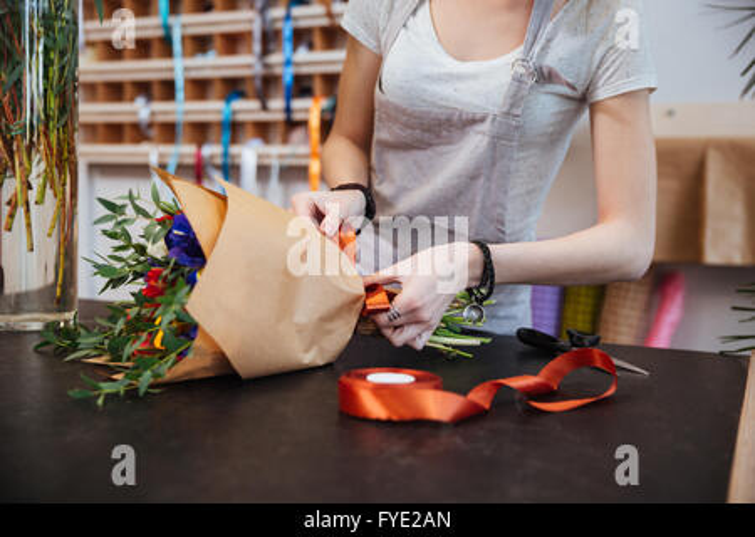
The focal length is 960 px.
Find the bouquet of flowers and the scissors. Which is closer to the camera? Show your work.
Bouquet of flowers: pixel (215, 294), depth ~ 89.7 cm
Scissors: pixel (572, 344), depth ~ 116.9 cm
Comparison: 89.7 < 116.9
Closer to the camera: bouquet of flowers
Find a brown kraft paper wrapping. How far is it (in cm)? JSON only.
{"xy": [260, 289], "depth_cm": 93.5}
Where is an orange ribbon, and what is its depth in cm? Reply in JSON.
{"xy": [453, 403], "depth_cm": 84.2}
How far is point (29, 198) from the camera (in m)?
1.076
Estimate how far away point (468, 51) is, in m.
1.484
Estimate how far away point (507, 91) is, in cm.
141.3
